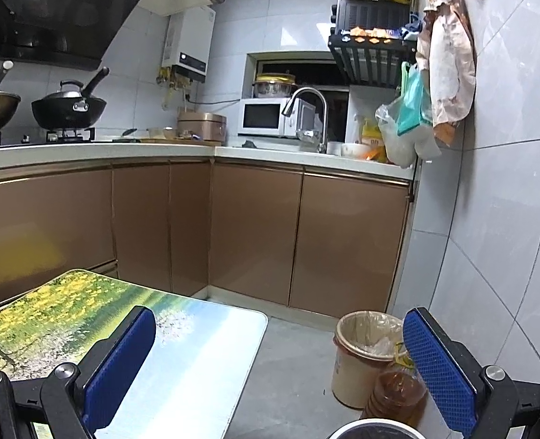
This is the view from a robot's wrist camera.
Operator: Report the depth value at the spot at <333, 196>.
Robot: roughly 1191 millimetres
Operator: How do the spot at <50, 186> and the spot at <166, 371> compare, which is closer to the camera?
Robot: the spot at <166, 371>
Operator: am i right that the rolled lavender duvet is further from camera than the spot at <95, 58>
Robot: not visible
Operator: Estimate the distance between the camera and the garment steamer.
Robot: garment steamer not found
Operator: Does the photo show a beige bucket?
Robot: yep
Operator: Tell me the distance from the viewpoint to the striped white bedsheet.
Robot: striped white bedsheet not visible
